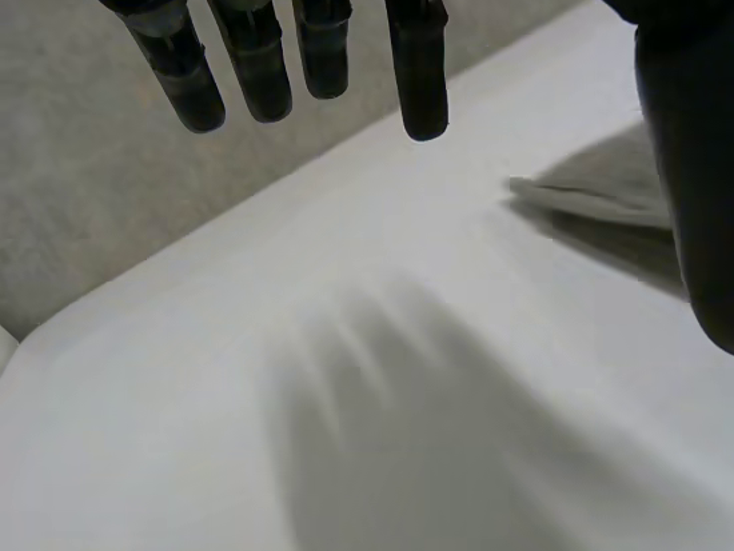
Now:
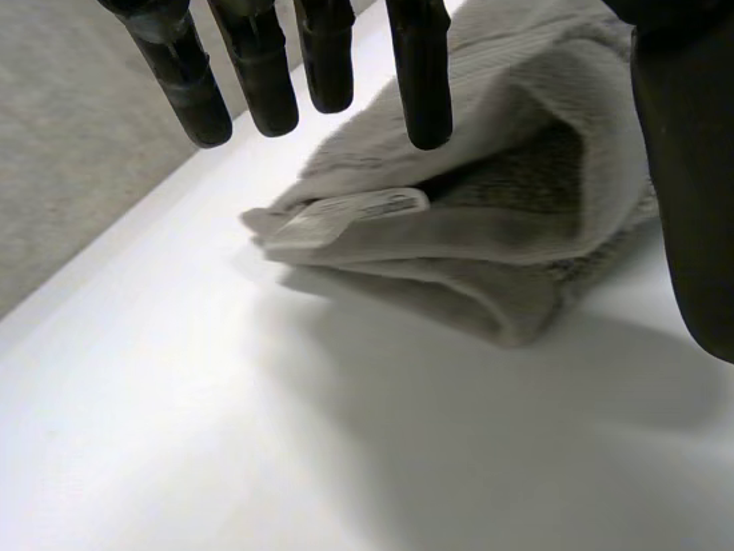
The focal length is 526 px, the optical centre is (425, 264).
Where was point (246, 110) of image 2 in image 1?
[496, 52]
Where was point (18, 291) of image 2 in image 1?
[274, 171]
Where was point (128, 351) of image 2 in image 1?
[413, 235]
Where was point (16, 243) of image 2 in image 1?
[284, 129]
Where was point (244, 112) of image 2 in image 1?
[494, 54]
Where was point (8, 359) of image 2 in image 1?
[275, 224]
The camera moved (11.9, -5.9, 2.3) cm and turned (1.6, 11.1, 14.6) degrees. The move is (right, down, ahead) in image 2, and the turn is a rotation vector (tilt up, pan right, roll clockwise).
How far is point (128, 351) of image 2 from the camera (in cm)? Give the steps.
Match in image 1: (413, 235)
Lens distortion: small
Without the rotation = (413, 235) rotated by (-1.6, -11.1, -14.6) degrees = (305, 266)
Parallax in x = 305 - 128 = 177 px
Pixels from centre = 305 - 425 = -120 px
Depth = (focal length * move right - pixels from centre * move ahead) / parallax = (526 * 11.9 - (-120) * 2.3) / 177 = (6259.4 - (-276)) / 177 = 6535.4 / 177 = 36.9 cm
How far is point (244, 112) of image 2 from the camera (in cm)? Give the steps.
Match in image 1: (494, 54)
Lens distortion: small
Without the rotation = (494, 54) rotated by (-1.6, -11.1, -14.6) degrees = (340, 73)
Parallax in x = 340 - 244 = 96 px
Pixels from centre = 340 - 425 = -85 px
Depth = (focal length * move right - pixels from centre * move ahead) / parallax = (526 * 11.9 - (-85) * 2.3) / 96 = (6259.4 - (-195.5)) / 96 = 6454.9 / 96 = 67.2 cm
